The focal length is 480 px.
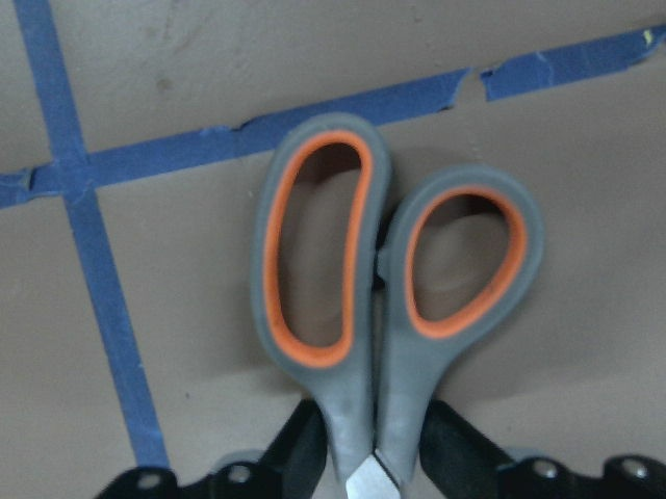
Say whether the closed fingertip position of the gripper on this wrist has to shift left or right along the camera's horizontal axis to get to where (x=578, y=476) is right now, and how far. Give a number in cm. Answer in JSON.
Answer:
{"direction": "right", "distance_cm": 4.1}

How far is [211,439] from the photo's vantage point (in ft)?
0.490

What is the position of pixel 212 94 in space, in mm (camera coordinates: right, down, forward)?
(-34, -44, 136)

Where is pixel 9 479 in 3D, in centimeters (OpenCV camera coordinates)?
(-10.4, 7.4, 15.3)

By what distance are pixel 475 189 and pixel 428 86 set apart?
31mm

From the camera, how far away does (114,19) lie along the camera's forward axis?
0.134 m

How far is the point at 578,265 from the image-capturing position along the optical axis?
139 millimetres

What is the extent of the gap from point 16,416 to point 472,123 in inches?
6.47

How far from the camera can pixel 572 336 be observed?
0.466 ft

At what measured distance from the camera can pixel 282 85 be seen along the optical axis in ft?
0.444

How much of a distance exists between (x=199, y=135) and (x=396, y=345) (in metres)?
0.081

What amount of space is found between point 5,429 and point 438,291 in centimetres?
14.1

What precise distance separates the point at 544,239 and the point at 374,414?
0.229 ft

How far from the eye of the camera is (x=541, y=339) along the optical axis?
0.143 meters

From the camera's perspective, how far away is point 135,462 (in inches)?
5.95

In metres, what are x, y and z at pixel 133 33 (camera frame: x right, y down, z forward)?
(-0.056, -0.060, 0.134)

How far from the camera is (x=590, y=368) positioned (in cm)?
14.3

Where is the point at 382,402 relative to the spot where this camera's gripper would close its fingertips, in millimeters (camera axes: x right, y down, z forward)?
(1, -15, -25)

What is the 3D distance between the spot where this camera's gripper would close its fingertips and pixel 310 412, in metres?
0.028

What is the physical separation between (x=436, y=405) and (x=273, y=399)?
49 mm

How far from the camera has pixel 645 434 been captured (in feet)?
0.477
